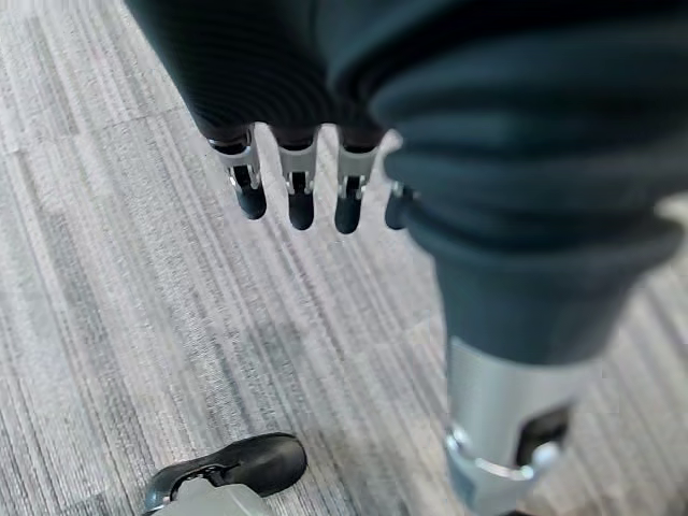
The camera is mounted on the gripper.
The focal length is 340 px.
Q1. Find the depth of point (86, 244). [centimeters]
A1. It's about 43.7 centimeters away.

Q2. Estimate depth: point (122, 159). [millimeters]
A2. Close to 467 millimeters.

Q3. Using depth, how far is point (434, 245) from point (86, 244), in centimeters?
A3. It comes to 52.0 centimeters.

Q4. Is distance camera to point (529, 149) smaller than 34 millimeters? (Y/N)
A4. N.

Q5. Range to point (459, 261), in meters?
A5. Maybe 0.059 meters.

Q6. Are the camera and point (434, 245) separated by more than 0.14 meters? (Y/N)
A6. N.

